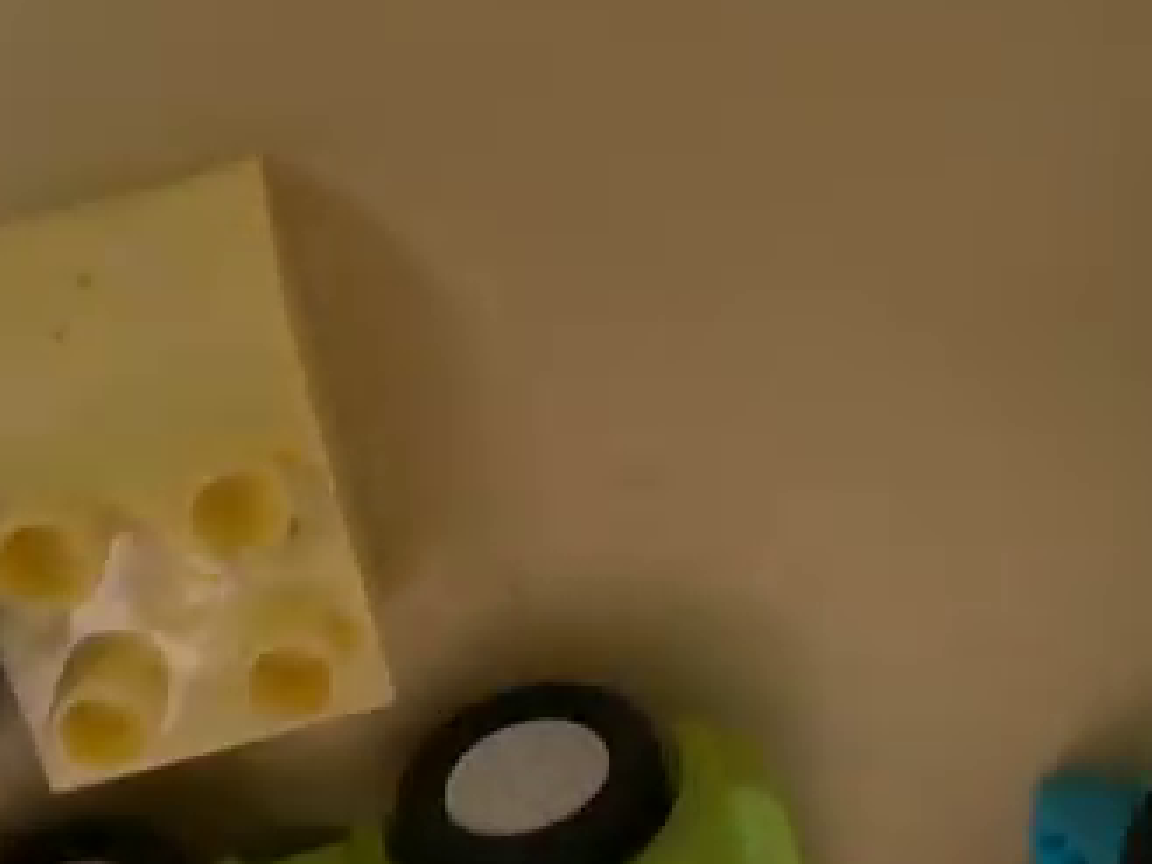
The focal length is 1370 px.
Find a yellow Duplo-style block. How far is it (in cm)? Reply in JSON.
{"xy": [127, 463], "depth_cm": 11.8}
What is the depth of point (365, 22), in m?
0.13
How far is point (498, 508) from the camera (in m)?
0.15
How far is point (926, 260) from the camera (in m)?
0.14
